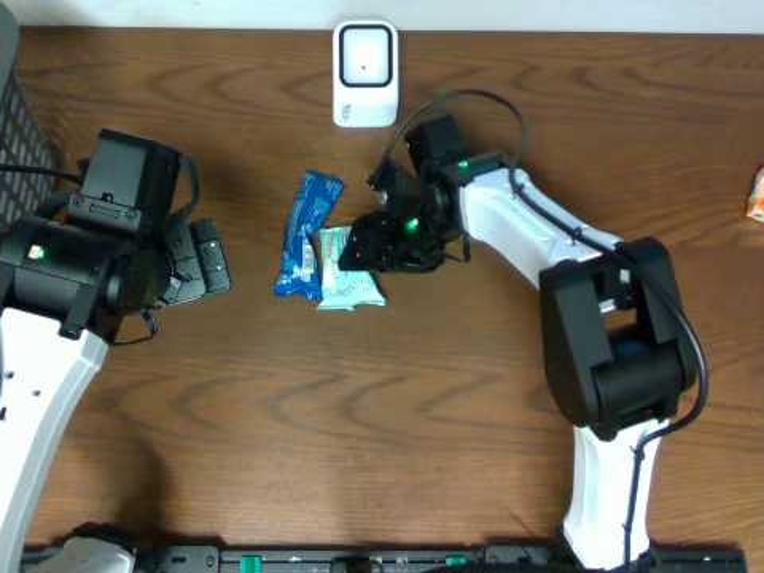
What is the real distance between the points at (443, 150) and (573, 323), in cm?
31.3
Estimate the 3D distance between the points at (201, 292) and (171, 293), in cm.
2.6
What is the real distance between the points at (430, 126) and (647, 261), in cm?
32.1
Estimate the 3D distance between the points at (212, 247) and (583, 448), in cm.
35.6
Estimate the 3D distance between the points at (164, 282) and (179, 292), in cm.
3.5
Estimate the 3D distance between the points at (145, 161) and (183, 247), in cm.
12.9
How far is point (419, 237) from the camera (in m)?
0.83
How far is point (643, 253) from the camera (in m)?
0.53
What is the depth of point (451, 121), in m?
0.78
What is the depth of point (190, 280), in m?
0.61
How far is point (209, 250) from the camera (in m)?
0.63
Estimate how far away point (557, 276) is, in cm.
52.5
